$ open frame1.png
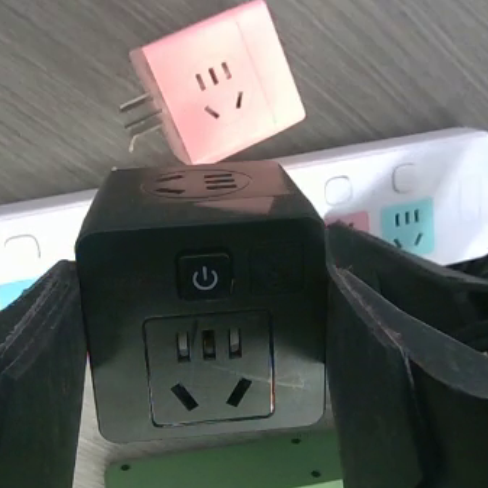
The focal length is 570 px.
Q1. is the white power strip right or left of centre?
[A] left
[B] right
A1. [B]

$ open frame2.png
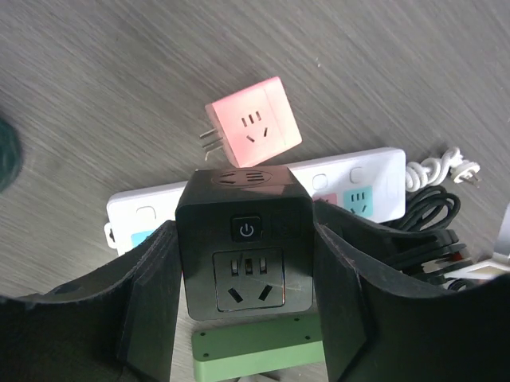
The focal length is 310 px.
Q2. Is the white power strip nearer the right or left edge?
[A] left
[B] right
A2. [B]

